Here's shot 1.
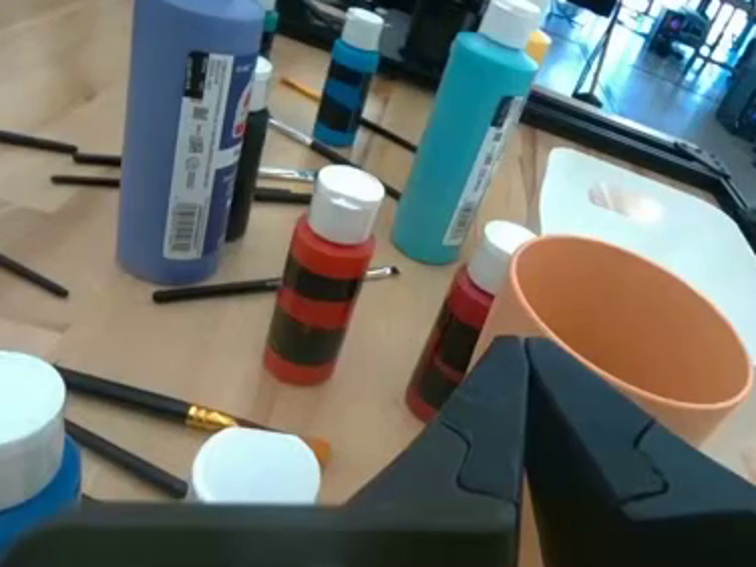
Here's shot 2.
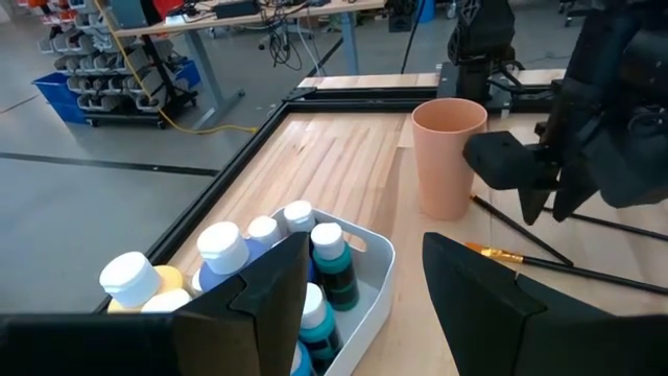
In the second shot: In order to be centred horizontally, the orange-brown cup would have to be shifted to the left.
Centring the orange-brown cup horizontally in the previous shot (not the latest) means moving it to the left.
